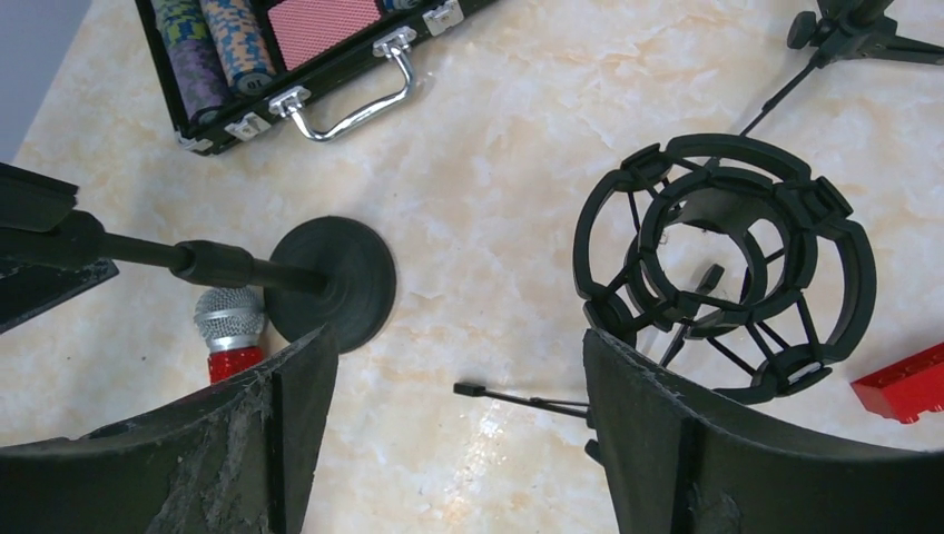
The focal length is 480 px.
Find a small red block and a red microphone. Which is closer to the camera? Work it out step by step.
Small red block: at (900, 392), depth ≈ 26.8 cm
Red microphone: at (230, 316), depth ≈ 35.3 cm
Compare the depths: 26.8 < 35.3
Answer: small red block
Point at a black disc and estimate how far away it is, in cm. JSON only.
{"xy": [332, 245], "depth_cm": 37.2}
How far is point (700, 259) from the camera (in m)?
0.328
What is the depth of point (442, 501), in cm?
34.7
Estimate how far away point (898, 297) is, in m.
0.300
